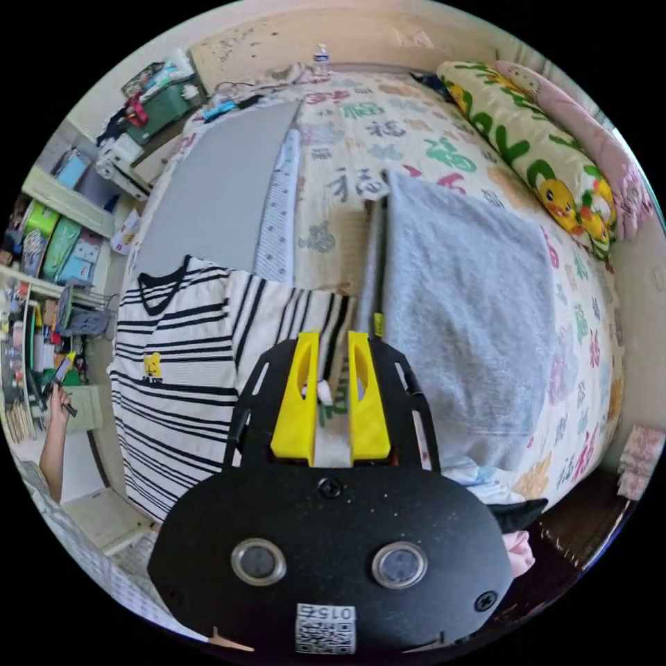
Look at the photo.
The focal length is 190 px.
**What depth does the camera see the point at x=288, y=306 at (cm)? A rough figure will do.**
42 cm

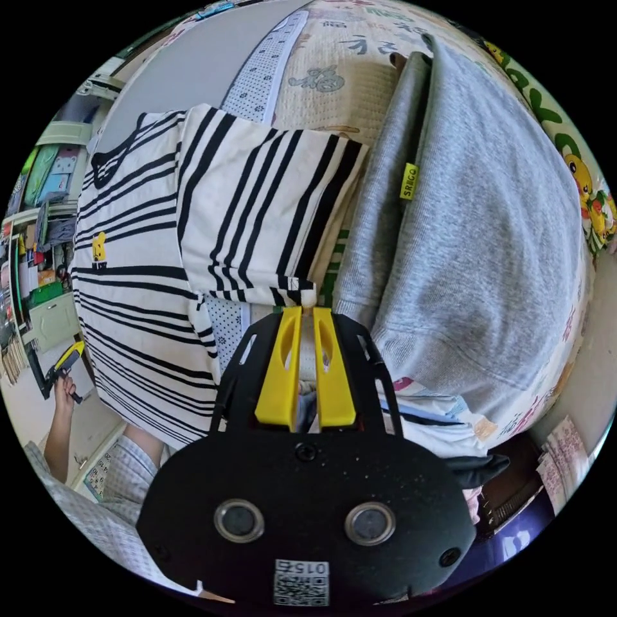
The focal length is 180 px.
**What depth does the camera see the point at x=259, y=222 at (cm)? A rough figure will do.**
23 cm

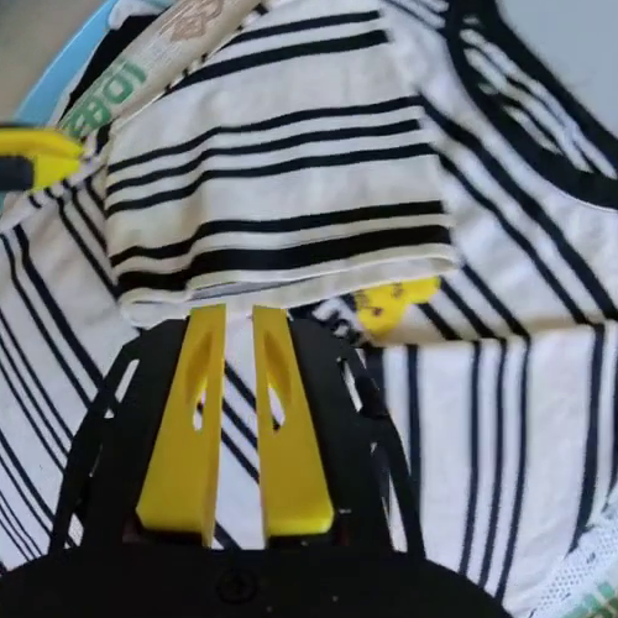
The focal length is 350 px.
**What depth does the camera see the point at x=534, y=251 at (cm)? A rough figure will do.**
26 cm

